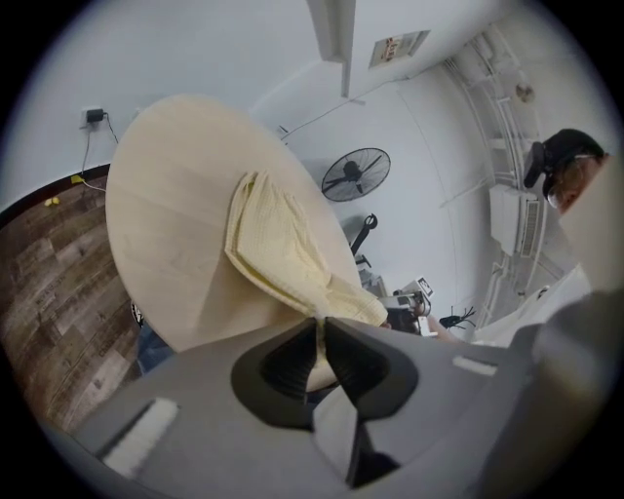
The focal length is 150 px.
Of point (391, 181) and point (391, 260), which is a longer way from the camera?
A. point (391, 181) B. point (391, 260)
B
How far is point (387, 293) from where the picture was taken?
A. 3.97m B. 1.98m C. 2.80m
B
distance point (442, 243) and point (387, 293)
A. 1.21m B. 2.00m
A
